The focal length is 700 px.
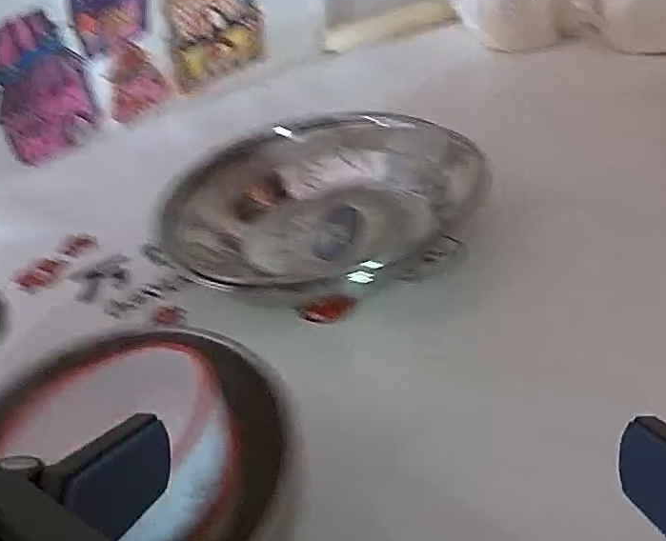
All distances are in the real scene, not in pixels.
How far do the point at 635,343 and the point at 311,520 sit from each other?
14.7 cm

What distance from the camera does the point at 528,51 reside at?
534 mm

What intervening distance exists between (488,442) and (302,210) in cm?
17.8

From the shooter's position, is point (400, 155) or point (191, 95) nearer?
point (400, 155)

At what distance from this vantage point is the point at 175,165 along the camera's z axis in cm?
47.0

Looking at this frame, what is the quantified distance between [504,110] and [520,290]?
19.0 cm

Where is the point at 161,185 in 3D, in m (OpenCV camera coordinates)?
(-0.113, -0.055, 0.453)

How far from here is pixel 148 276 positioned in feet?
1.23

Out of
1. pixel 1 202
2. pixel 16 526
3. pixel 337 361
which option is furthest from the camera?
pixel 1 202

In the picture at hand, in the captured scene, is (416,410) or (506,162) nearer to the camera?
(416,410)

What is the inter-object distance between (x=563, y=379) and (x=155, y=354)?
0.503 feet

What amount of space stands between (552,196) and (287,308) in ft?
0.51

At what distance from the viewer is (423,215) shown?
0.34 metres

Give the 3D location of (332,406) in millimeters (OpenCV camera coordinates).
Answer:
(-1, 54, 278)

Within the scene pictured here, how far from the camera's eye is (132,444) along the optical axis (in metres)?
0.11

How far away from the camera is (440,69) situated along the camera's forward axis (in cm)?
52.9

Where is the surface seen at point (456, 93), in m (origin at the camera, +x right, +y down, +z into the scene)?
(0.088, -0.126, 0.489)

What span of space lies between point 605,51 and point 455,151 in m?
0.25

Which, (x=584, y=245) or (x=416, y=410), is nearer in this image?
(x=416, y=410)

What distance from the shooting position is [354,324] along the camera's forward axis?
315 mm

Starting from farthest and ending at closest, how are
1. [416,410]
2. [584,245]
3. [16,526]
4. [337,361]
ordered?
1. [584,245]
2. [337,361]
3. [416,410]
4. [16,526]

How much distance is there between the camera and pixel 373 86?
0.52 metres

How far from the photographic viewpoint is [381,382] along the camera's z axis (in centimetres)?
28.3
